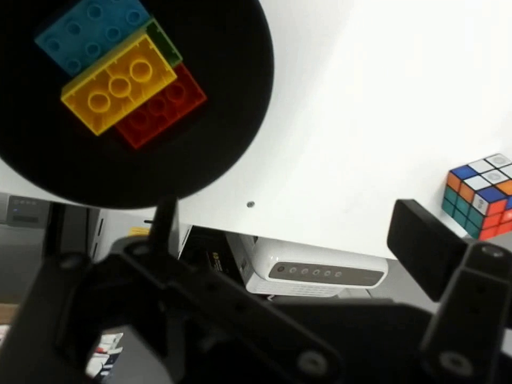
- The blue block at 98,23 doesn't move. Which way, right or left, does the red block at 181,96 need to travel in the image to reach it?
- Left.
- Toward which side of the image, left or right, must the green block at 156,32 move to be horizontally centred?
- Right.
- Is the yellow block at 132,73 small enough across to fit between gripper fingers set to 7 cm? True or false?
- True.
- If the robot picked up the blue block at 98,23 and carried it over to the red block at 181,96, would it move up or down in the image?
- Down.
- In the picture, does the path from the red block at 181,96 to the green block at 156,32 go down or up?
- Up.
